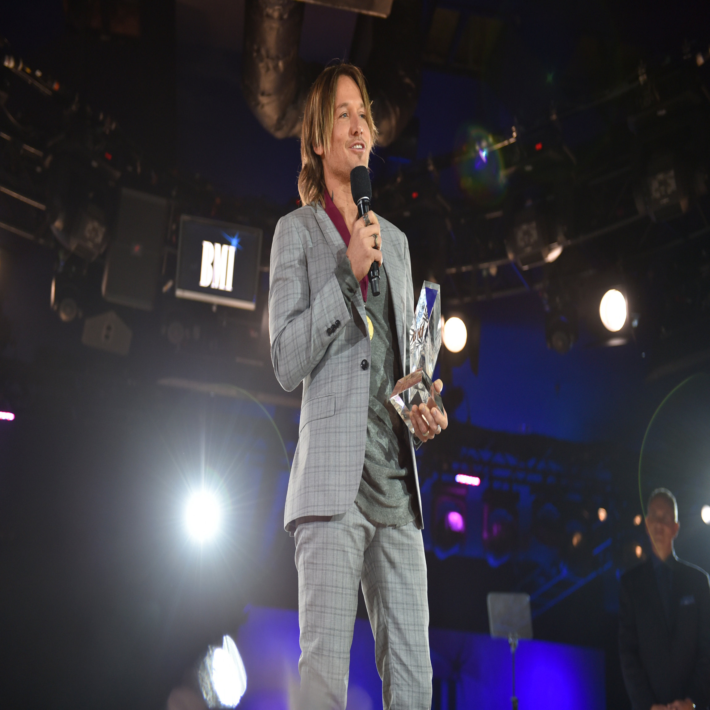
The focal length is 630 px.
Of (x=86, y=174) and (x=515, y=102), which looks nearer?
(x=86, y=174)

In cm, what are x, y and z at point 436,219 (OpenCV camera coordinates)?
(81, -133, 617)

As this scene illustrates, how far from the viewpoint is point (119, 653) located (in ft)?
20.4

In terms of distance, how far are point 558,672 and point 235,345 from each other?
5.83m

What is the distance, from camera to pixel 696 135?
4609 millimetres

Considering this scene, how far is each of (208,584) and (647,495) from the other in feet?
20.8

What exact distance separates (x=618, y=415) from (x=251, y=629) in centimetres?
596

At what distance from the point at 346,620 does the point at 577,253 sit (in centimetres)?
571

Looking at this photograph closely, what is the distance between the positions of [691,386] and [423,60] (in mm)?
4957

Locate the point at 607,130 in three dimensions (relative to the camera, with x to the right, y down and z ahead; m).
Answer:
(2.26, -2.01, 5.61)

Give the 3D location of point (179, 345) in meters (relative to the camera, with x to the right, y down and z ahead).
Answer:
(-2.02, -0.11, 7.22)

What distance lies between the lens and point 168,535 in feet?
24.9

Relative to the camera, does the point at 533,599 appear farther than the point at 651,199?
Yes

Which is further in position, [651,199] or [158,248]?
[158,248]

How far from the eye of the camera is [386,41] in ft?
17.6

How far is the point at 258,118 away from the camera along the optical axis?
16.8ft

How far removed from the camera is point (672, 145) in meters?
4.73

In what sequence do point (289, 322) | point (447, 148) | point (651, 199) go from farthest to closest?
1. point (447, 148)
2. point (651, 199)
3. point (289, 322)

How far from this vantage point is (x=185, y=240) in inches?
232

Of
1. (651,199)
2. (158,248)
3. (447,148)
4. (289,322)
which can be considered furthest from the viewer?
(447,148)

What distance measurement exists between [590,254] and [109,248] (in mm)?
4830

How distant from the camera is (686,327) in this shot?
6.42 meters

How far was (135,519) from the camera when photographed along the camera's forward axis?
753cm
